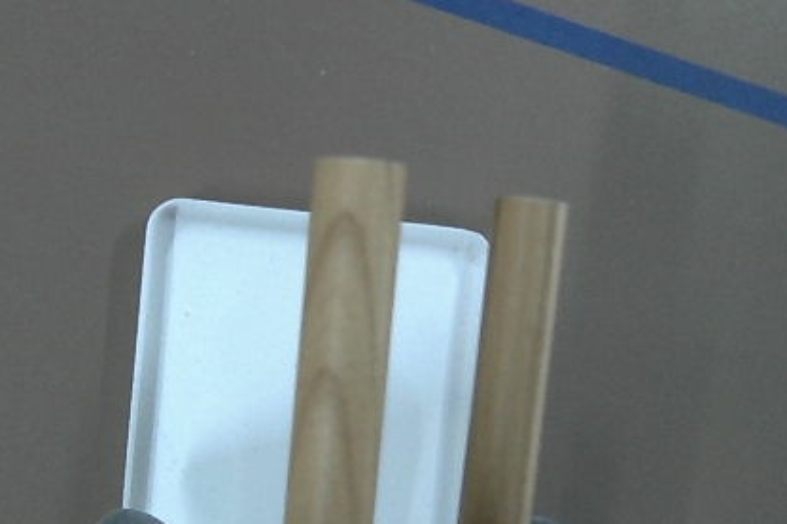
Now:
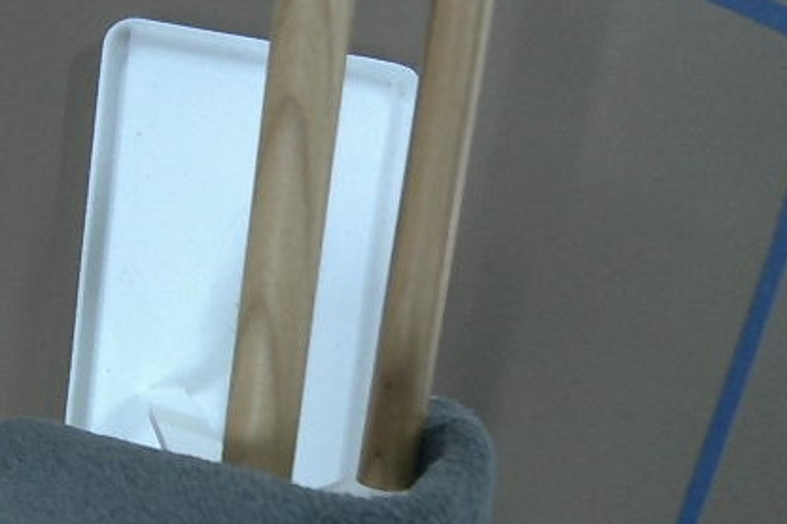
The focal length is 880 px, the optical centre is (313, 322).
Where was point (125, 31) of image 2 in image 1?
[171, 210]
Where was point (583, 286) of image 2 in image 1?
[687, 457]
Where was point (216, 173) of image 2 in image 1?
[270, 353]
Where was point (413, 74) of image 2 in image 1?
[482, 240]
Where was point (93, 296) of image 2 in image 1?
[139, 491]
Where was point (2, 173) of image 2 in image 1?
[43, 364]
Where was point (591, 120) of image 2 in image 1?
[686, 273]
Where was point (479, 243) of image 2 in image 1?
[564, 414]
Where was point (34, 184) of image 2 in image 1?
[76, 374]
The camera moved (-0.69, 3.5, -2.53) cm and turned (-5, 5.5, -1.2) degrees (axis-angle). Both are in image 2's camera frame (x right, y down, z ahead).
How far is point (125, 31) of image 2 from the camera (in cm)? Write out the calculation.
Match in image 1: (171, 210)
Lens distortion: small
Without the rotation = (171, 210) rotated by (5, -5.5, 1.2) degrees = (83, 124)
Disparity in y = 124 - 31 = 93 px
Pixels from centre = 124 - 322 = -198 px
Depth = (focal length × move down - pixels from centre × move ahead) / disparity = (880 × 3.5 - (-198) × (-2.53)) / 93 = (3080 - 500.94) / 93 = 2579.06 / 93 = 27.7 cm
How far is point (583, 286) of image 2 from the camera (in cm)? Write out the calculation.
Match in image 1: (687, 457)
Lens distortion: small
Without the rotation = (687, 457) rotated by (5, -5.5, 1.2) degrees = (586, 382)
Disparity in y = 382 - 286 = 96 px
Pixels from centre = 382 - 322 = 60 px
Depth = (focal length × move down - pixels from centre × move ahead) / disparity = (880 × 3.5 - 60 × (-2.53)) / 96 = (3080 - (-151.8)) / 96 = 3231.8 / 96 = 33.7 cm
